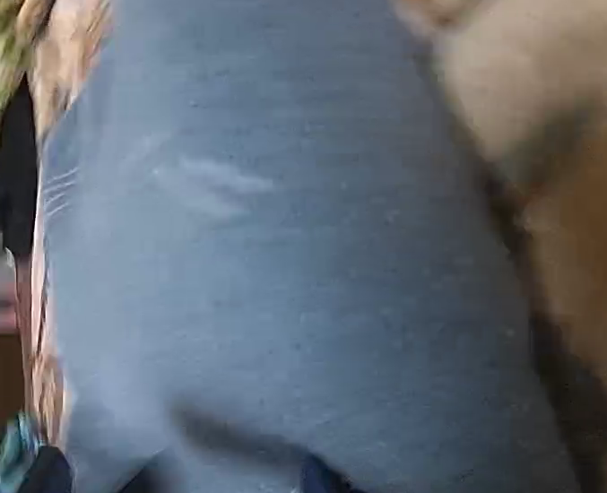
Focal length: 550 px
[request] Tell me the distance from the viewpoint to the spot at (545, 349). Round it. Reply in plain English.
[reply] From the look of it, the spot at (545, 349) is 0.09 meters from the camera.
[request] i need the depth for the spot at (5, 228)
Round it. Reply in plain English.
[reply] Along the camera's viewing axis, the spot at (5, 228) is 0.67 meters out.
[request] Compute the norm of the vector from the spot at (27, 310) to the spot at (28, 61). Round it. Reply in plain English.
[reply] Taking depth into account, the spot at (27, 310) and the spot at (28, 61) are 0.35 meters apart.
